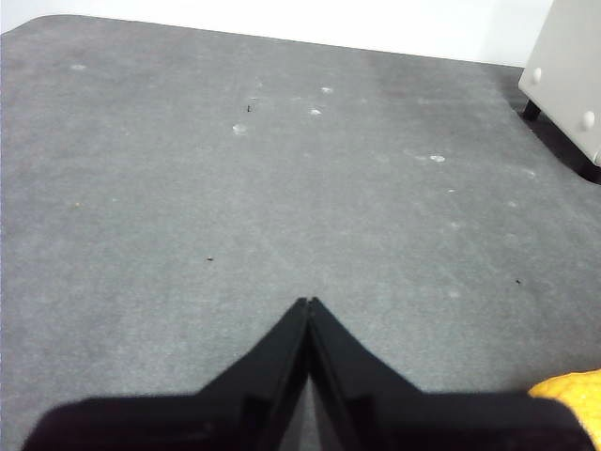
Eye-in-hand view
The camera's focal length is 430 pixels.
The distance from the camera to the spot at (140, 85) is 50 centimetres.
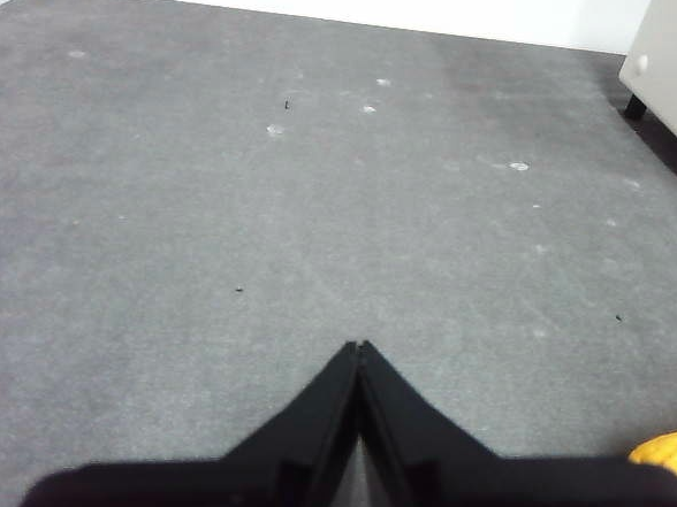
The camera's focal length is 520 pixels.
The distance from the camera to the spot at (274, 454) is 8 centimetres.
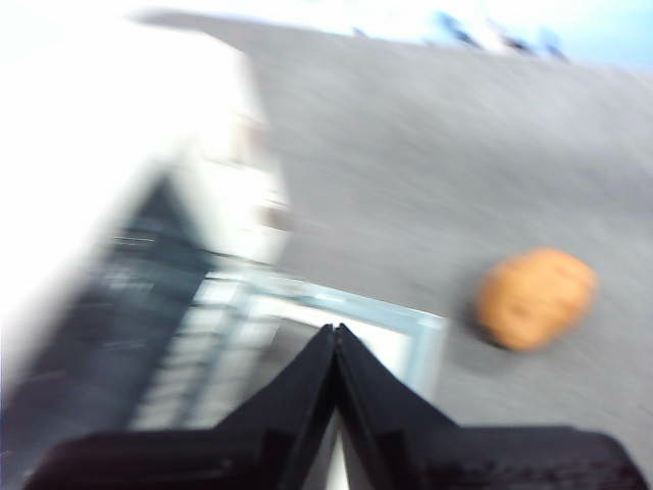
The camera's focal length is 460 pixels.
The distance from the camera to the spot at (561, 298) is 35 centimetres.
